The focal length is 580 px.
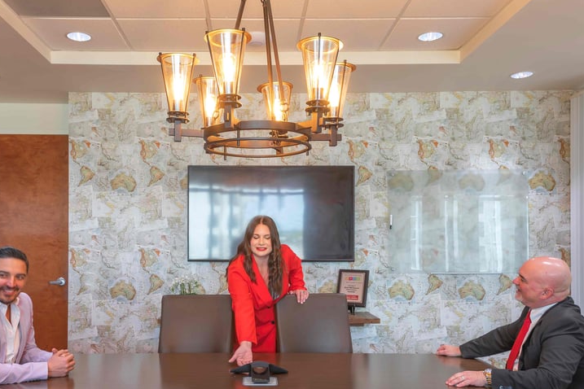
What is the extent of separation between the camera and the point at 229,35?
2.07m

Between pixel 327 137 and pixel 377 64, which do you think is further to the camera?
pixel 377 64

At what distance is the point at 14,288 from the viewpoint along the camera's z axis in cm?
213

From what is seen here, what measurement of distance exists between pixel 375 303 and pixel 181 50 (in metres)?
2.44

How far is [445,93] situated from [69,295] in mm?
3450

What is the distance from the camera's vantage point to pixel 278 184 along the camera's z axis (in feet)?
15.5

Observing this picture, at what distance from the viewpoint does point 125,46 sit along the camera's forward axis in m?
3.96

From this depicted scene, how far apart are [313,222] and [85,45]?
2139 millimetres

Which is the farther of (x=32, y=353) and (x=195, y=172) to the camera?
(x=195, y=172)

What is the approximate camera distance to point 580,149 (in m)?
4.73

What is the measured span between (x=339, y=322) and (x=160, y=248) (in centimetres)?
212

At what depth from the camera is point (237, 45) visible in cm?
209

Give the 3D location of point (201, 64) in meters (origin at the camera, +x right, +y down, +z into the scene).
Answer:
(-0.67, -0.95, 4.34)

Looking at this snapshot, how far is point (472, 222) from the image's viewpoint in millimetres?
4834

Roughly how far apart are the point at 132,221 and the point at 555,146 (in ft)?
11.3

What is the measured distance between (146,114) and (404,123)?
6.85 ft

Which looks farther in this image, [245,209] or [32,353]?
[245,209]

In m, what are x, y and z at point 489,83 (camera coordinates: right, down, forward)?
(1.50, -0.84, 4.68)

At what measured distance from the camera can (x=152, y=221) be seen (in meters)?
4.65

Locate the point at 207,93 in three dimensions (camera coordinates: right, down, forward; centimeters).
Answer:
(-34, -40, 237)

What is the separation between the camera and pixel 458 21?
3695mm
